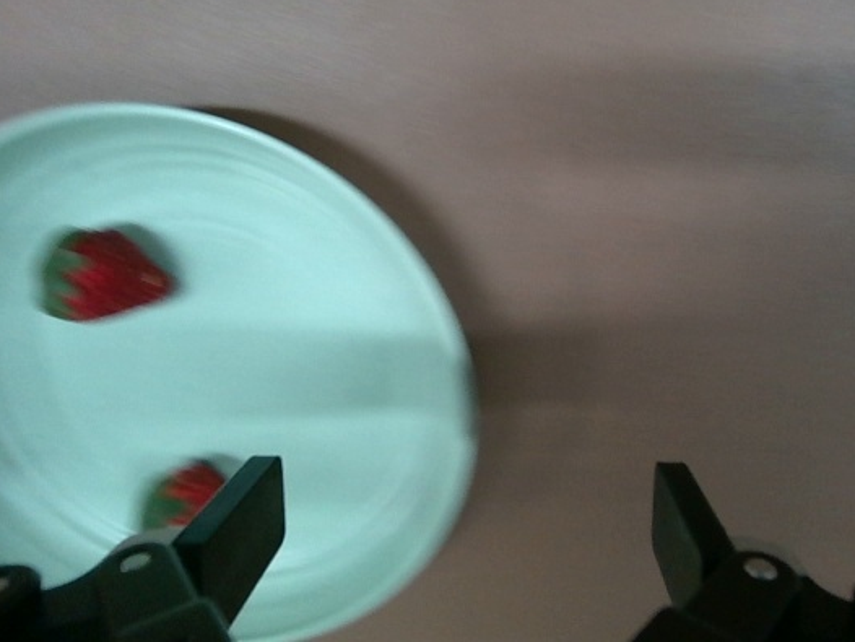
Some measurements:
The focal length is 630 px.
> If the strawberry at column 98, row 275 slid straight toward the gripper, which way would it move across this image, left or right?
right
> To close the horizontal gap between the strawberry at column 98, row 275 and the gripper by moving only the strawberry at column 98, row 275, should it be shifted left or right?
right
